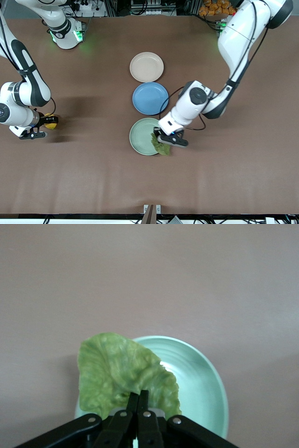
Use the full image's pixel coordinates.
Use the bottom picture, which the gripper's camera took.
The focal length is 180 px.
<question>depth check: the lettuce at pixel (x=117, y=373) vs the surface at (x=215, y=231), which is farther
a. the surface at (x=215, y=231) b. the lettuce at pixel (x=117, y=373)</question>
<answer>a</answer>
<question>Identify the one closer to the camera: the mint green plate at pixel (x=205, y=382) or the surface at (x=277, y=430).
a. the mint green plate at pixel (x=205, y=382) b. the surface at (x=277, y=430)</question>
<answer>a</answer>
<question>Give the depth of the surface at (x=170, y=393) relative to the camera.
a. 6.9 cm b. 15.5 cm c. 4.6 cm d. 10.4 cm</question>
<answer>b</answer>
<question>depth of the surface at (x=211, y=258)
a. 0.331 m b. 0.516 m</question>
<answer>a</answer>
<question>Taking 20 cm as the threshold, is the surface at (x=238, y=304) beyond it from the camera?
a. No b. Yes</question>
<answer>b</answer>
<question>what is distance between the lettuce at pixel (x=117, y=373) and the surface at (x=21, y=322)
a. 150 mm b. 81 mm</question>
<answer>a</answer>
